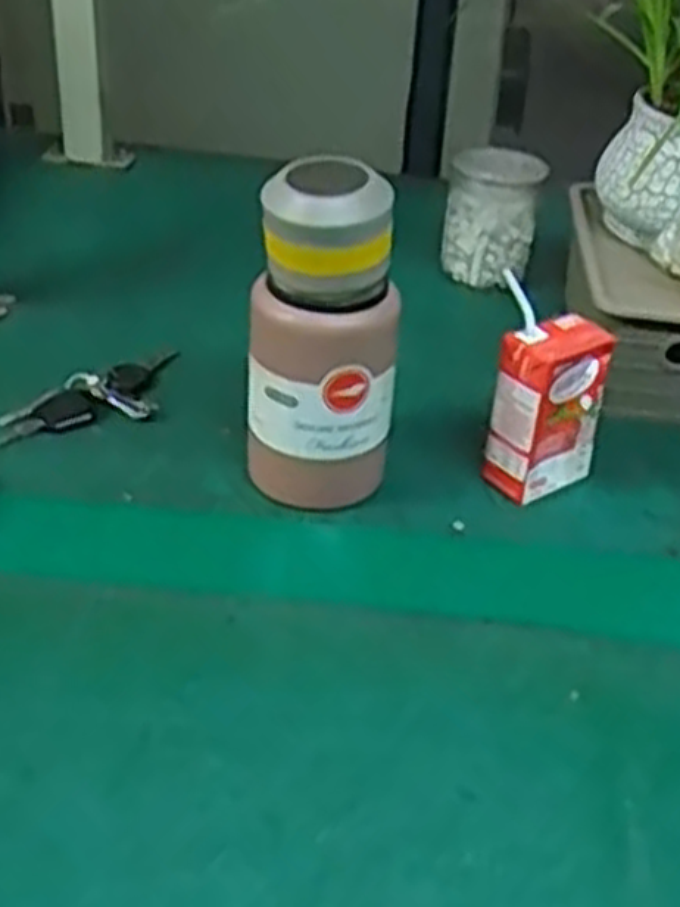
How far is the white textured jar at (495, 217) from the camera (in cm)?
98.2
